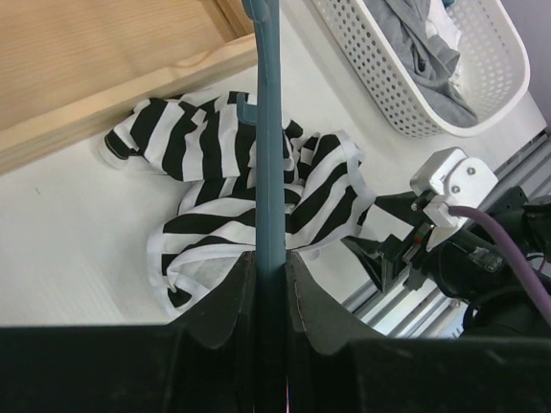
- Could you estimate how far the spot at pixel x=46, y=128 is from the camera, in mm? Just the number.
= 311
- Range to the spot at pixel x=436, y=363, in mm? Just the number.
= 32
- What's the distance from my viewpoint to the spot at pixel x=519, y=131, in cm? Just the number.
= 64.8
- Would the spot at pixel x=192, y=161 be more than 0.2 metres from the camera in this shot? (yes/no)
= Yes
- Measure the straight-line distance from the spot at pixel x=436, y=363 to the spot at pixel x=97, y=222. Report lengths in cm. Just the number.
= 38.0
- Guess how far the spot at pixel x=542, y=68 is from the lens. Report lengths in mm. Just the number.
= 677
